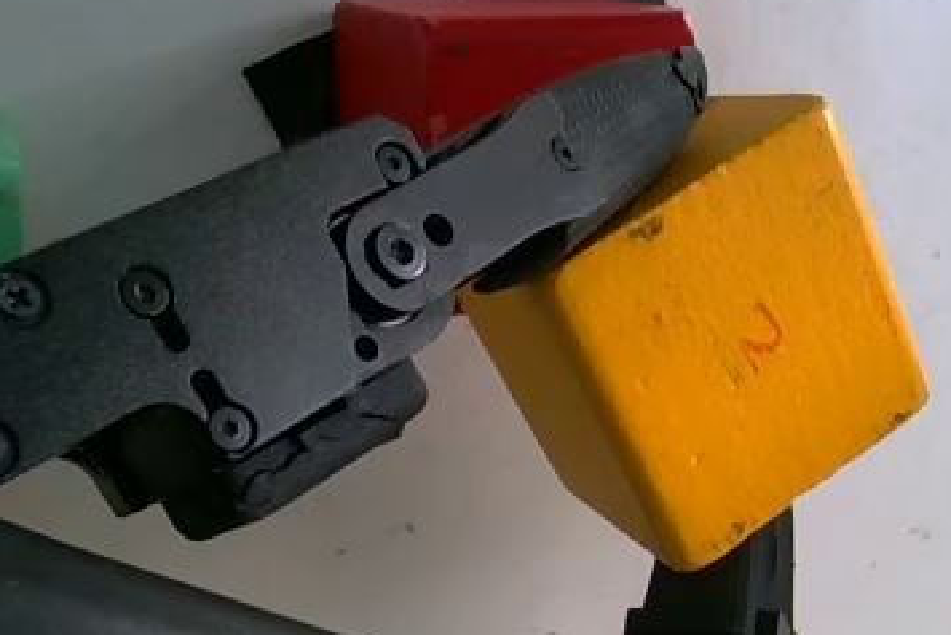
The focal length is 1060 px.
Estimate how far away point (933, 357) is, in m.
0.31
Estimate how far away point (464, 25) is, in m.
0.17
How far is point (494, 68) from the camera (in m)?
0.17
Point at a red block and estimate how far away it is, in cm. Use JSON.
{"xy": [507, 52], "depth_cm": 16.9}
